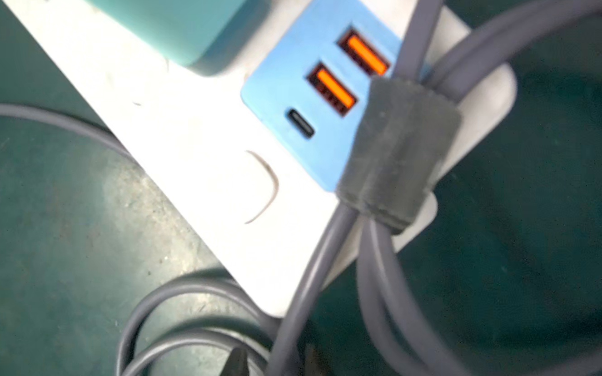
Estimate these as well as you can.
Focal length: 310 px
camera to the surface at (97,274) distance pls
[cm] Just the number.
12.0

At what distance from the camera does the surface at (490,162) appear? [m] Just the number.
0.100

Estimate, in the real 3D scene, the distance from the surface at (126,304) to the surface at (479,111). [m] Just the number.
0.135

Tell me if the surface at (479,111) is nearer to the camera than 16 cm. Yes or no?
yes

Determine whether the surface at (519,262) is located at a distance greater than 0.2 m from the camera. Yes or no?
no

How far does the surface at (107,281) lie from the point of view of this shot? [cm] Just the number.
11.9

